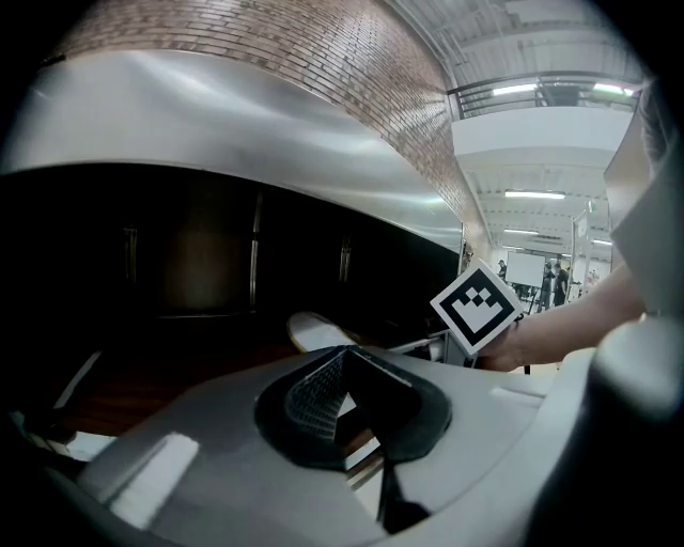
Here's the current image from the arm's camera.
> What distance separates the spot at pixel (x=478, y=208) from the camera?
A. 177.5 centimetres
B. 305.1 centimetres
B
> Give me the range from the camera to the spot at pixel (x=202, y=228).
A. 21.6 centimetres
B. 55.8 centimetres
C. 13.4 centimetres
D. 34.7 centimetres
D
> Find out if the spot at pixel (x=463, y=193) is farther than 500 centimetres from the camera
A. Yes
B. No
B
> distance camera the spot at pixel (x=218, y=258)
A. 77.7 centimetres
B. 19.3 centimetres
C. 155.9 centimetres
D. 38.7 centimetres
D
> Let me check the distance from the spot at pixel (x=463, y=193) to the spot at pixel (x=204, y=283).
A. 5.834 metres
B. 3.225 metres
B
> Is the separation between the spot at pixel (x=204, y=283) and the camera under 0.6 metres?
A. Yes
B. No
A
